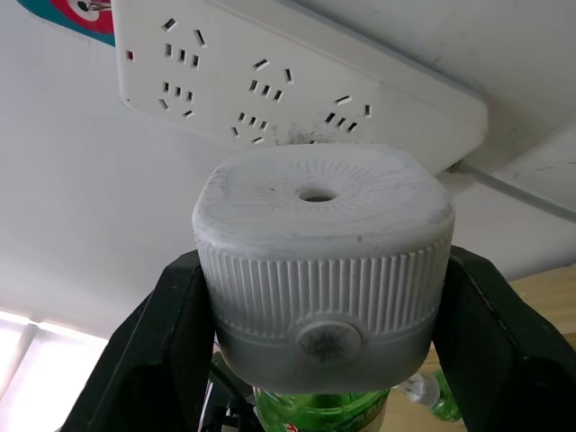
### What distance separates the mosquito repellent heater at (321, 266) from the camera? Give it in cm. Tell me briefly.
Along the camera's viewing axis, the mosquito repellent heater at (321, 266) is 6.4 cm out.

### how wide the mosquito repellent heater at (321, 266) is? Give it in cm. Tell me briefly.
Width-wise, the mosquito repellent heater at (321, 266) comes in at 5.1 cm.

